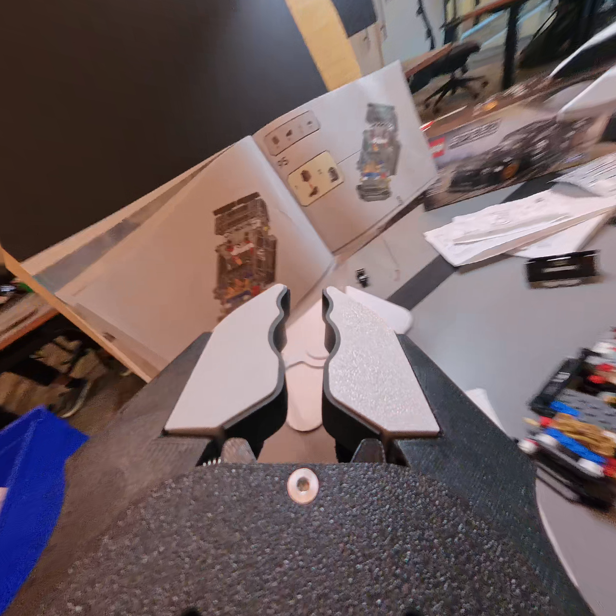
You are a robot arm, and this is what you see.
Seen from the camera, point (77, 221) lies at a depth of seven inches.
As far as I can tell, point (65, 285) is seven inches from the camera.
In camera coordinates, point (142, 171) has a depth of seven inches.
